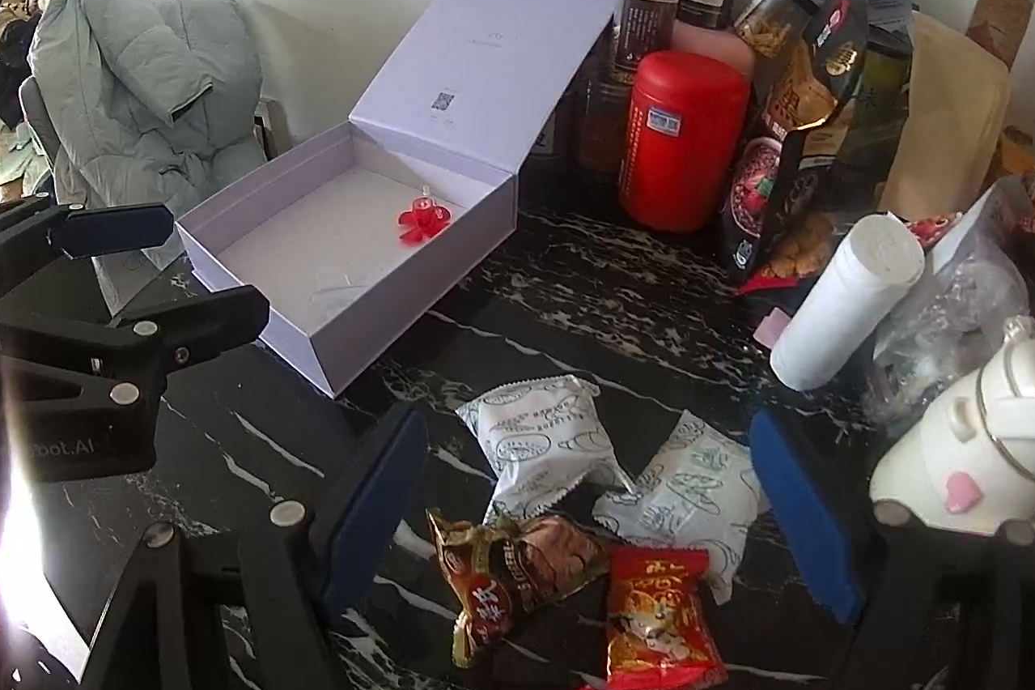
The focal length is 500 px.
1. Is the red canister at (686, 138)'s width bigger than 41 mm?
Yes
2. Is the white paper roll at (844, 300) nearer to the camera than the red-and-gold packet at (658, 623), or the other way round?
The red-and-gold packet
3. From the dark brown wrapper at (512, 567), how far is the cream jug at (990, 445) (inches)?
9.2 in
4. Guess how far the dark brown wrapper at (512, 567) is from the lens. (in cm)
18.4 cm
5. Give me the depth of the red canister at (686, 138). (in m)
0.402 m
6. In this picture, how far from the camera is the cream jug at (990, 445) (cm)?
17.4 cm
